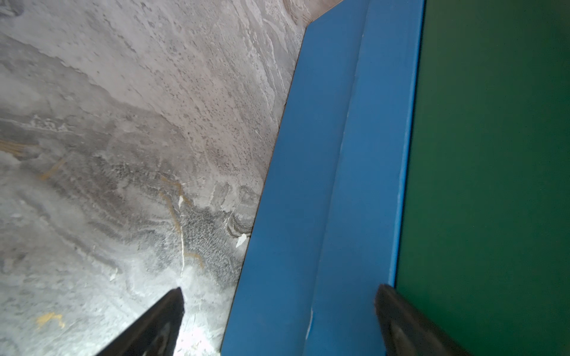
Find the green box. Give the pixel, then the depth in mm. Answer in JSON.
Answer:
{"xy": [493, 154], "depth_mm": 90}

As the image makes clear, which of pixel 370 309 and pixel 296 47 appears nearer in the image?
pixel 370 309

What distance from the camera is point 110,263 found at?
11.4 centimetres

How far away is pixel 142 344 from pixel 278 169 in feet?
0.461

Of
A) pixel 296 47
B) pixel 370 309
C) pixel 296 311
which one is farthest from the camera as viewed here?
pixel 296 47

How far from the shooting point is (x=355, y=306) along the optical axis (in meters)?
0.104

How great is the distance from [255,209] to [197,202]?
0.055 metres

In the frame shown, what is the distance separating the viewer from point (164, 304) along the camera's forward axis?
0.258 feet

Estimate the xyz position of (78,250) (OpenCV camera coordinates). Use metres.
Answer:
(-0.107, 0.034, 0.105)

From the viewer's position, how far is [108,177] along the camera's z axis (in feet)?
0.373

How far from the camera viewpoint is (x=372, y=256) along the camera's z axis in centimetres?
10.6

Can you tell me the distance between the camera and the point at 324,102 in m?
0.170

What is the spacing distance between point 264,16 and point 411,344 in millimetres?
245

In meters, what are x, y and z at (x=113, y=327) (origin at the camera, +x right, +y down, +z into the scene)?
(-0.097, 0.079, 0.115)

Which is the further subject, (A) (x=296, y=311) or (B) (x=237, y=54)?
(B) (x=237, y=54)

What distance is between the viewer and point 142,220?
0.125m

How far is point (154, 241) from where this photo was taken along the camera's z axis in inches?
5.10

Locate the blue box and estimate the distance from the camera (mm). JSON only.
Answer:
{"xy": [324, 184], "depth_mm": 144}

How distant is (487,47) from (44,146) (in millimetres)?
229
